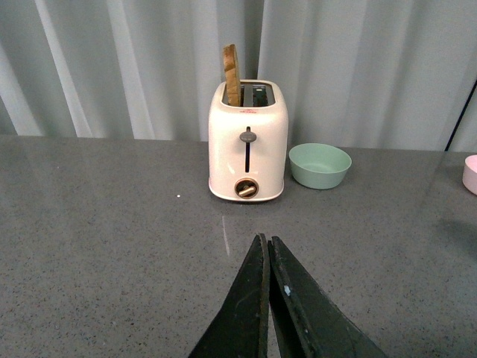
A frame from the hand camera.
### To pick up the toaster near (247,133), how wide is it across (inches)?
Probably around 4.8 in.

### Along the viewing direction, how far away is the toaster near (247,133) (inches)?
Approximately 16.8 in.

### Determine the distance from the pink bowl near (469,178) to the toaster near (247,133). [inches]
I get 17.7 in.

